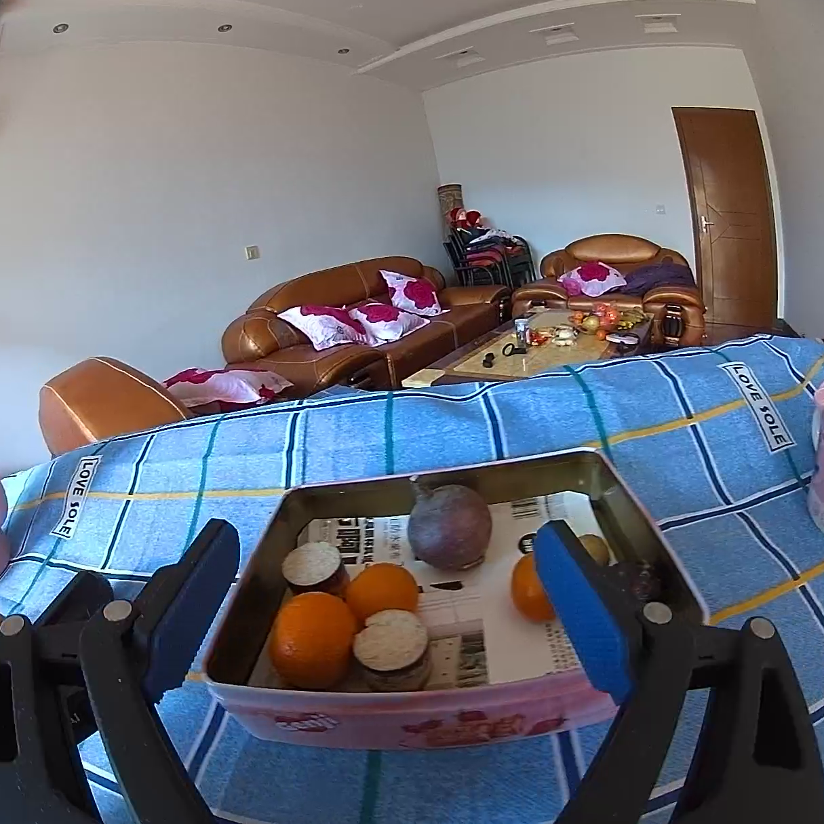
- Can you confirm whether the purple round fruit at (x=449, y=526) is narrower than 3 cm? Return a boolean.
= False
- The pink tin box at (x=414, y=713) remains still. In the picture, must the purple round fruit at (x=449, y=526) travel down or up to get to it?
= down
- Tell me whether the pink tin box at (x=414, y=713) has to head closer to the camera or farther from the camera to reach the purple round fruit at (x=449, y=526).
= farther
